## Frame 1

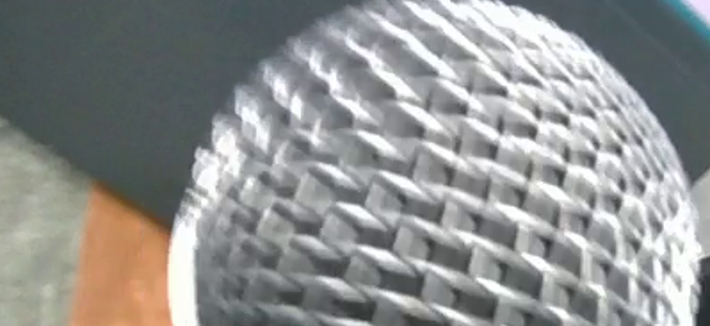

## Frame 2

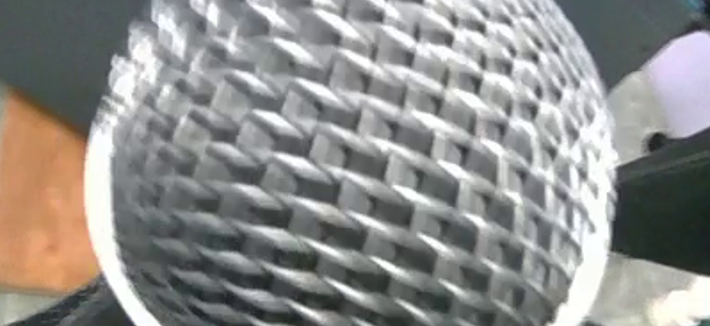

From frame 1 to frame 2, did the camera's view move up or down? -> down
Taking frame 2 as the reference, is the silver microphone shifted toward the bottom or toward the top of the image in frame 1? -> toward the bottom
